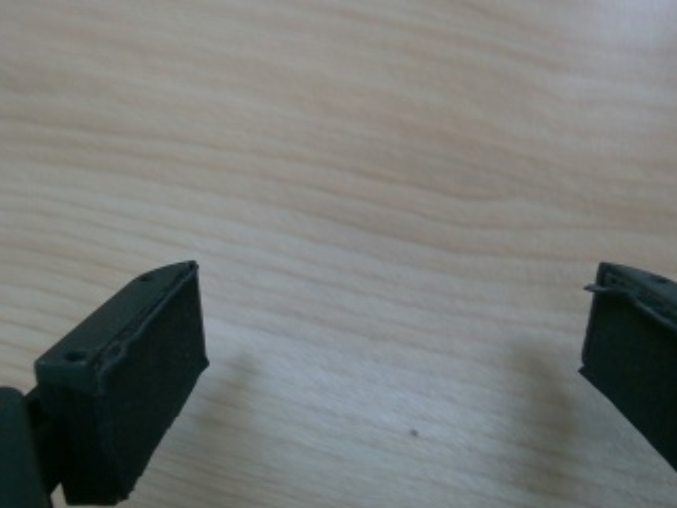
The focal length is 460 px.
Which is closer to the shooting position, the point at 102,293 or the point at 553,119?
the point at 102,293

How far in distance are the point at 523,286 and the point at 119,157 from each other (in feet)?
0.415

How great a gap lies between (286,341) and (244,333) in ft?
0.036

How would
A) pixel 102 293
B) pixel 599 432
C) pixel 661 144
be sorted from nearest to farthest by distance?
pixel 599 432 → pixel 102 293 → pixel 661 144

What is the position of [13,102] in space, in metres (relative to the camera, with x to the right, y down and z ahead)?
(-0.111, -0.052, 0.159)

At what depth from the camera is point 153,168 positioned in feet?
0.471

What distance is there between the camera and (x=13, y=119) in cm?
15.5

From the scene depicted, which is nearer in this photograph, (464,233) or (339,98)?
(464,233)

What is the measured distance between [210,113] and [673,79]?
0.535 feet

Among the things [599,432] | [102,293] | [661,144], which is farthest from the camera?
[661,144]

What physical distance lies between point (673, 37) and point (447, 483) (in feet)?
0.603

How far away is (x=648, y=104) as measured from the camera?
15.3 centimetres

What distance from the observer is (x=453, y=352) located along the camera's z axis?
0.112 m

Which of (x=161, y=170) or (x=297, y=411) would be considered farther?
(x=161, y=170)

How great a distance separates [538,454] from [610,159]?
0.094 meters

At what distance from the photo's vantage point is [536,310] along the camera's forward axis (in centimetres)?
11.7

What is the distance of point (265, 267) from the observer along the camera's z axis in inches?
4.93

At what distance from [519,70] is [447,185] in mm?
60

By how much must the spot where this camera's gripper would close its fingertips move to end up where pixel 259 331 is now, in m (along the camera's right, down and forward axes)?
(-0.032, 0.013, 0.004)

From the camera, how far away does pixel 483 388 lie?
0.108 metres

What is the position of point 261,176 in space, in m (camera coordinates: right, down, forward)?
(-0.023, -0.023, 0.141)

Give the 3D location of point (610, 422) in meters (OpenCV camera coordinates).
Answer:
(0.063, 0.039, 0.104)

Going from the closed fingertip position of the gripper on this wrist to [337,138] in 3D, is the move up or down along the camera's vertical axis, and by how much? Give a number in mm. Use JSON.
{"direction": "up", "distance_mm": 43}

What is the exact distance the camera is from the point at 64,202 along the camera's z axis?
0.138 meters

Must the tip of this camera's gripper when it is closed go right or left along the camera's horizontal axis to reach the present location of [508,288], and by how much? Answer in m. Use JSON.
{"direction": "right", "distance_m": 0.033}

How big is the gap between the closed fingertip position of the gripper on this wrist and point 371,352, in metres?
0.018

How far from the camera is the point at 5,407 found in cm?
5.9
